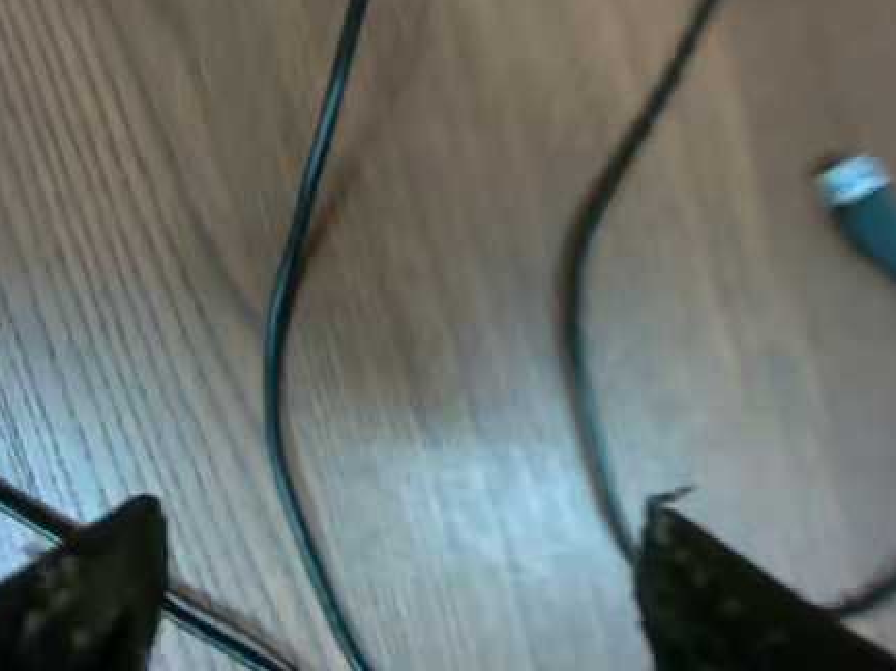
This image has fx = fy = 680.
**Question:** Required end-effector translation to the silver-tipped plug seen at (876,216)? Measure in inches. Return JSON. Count right and down and forward as positive.
**Answer:** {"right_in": 5.8, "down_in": -0.1, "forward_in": 5.1}

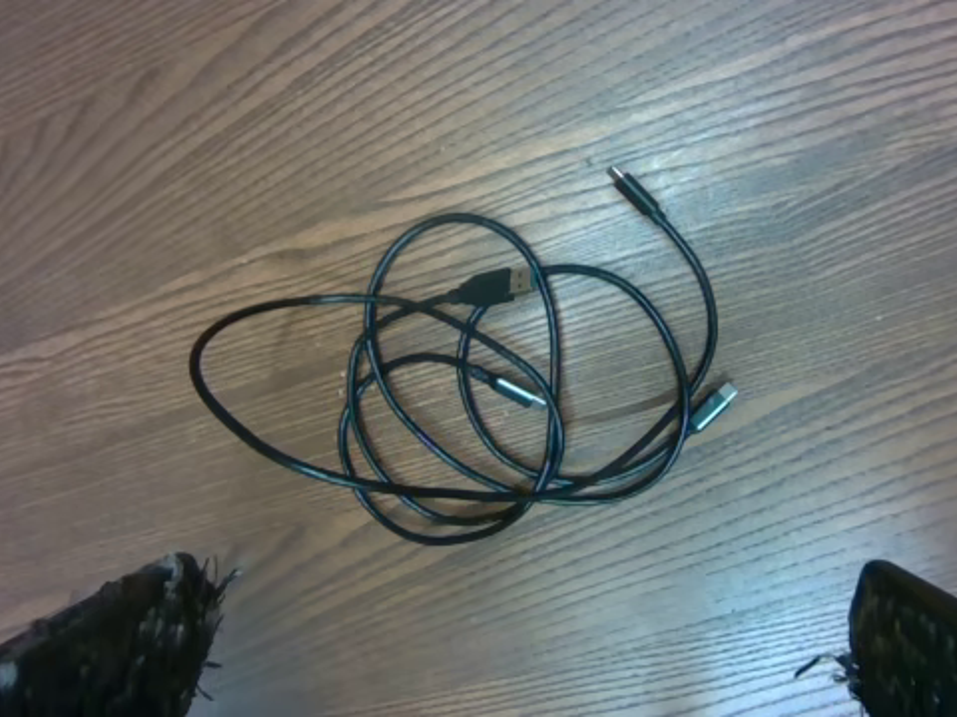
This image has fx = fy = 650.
**Question:** Required end-effector translation to the dark-tipped plug seen at (629,184)? Measure in inches. Return JSON. Count right and down and forward as positive.
**Answer:** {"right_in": 1.6, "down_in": -0.6, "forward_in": 9.8}

